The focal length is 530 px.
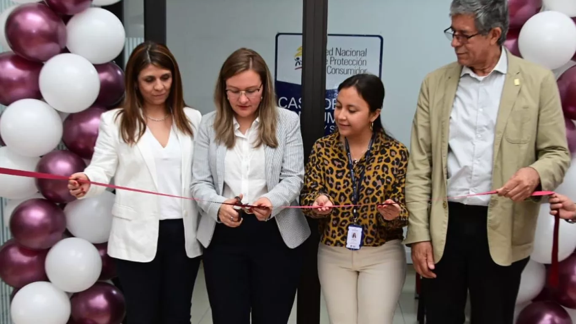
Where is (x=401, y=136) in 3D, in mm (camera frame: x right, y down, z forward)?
(984, -224, 4617)

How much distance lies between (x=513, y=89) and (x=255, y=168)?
980mm

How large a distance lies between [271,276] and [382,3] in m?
3.12

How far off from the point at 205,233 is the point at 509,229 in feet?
3.71

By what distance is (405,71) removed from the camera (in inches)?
179

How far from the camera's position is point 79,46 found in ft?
7.61

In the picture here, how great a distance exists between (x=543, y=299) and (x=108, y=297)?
196cm

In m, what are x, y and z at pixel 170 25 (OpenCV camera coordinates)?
(-1.01, -1.16, 4.55)

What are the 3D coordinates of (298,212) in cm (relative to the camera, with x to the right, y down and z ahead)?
(4, 20, 214)

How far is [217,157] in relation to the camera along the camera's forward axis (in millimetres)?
2072

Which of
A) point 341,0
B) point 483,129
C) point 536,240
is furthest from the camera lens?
point 341,0

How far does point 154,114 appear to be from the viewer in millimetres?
2197

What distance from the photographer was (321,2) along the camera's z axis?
2.53 metres

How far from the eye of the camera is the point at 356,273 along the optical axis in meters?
2.08

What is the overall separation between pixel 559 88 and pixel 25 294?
8.04 ft

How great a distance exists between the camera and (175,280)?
213cm

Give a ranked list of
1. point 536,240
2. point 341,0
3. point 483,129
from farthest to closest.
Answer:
point 341,0 > point 536,240 > point 483,129

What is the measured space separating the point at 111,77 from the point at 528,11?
6.07 ft

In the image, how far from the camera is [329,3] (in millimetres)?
4457

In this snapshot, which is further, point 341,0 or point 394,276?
point 341,0

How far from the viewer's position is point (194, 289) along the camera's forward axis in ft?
12.2

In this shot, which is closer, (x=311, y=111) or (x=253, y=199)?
(x=253, y=199)

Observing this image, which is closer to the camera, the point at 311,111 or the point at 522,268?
the point at 522,268
